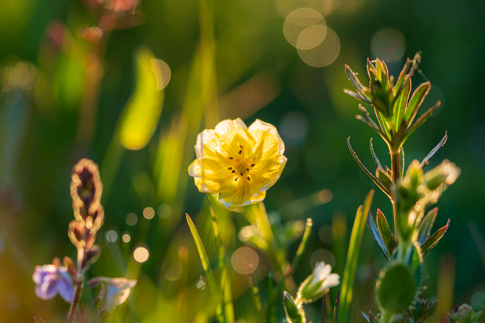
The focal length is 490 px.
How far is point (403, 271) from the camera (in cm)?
5.4
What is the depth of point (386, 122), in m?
0.066
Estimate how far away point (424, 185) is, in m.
0.054
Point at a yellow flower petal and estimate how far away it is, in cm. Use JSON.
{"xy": [239, 199], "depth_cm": 7.9}
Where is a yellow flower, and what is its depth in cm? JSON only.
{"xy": [238, 161], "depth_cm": 8.3}
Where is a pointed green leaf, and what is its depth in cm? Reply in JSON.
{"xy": [366, 170], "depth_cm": 6.4}
